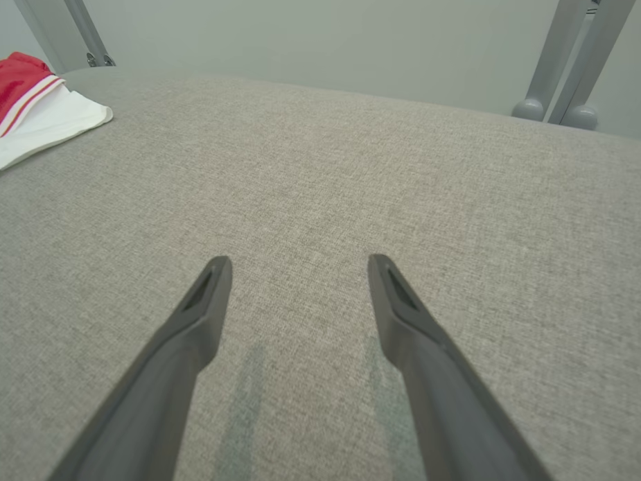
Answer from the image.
How far is the point at (183,80) from me, looking through this camera?
1: 28 in
2: 55 in
3: 14 in
3: 14 in
Is the camera closer to the point at (250,282) than to the point at (339,14)?
1: No
2: Yes
2: Yes
I want to know how far the point at (250,282) is from the point at (183,80).
1: 12 in
2: 9 in
1: 12 in
Okay, the point at (447,168) versus the point at (206,464): which one's closer to the camera?
1: the point at (447,168)
2: the point at (206,464)
2: the point at (206,464)
how far apart the point at (339,14) and the point at (447,168)
1: 10 in
2: 18 in
3: 33 in
4: 60 in
2: 18 in
If I'm looking through this camera, how far away is the point at (438,394)?
1: 9 in
2: 4 in
3: 6 in
4: 3 in
4: 3 in
How far is the point at (52,343) from me, looking through this camera?
1: 6 in
2: 27 in
3: 3 in
4: 12 in
1: 6 in
